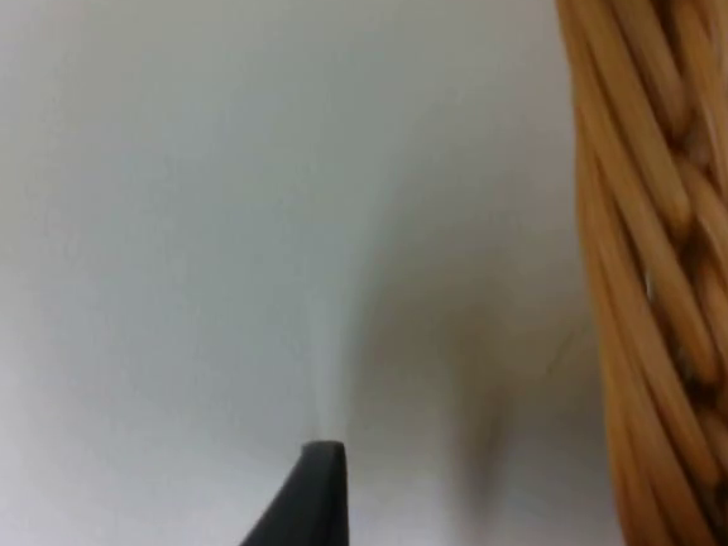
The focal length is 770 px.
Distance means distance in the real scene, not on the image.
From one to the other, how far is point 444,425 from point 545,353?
2.3 cm

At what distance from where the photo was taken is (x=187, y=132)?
0.131 m

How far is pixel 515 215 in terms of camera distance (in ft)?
0.459

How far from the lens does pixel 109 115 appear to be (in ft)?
0.425

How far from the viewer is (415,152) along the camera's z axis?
0.449ft

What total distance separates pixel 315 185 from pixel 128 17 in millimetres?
41

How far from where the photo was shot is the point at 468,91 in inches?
5.40

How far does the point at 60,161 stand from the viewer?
12.9 centimetres

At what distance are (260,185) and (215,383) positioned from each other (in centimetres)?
3.5

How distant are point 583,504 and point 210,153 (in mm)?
93

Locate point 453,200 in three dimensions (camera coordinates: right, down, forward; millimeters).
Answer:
(16, -13, 138)

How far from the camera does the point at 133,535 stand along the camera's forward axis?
0.134 m

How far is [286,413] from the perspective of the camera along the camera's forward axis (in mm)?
136

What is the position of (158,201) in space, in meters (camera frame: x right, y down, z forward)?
(-0.035, -0.012, 0.131)

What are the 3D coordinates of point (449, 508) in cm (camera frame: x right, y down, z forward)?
(1.6, 4.3, 14.1)

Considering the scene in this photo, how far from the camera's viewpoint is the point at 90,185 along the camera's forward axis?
13.0 cm
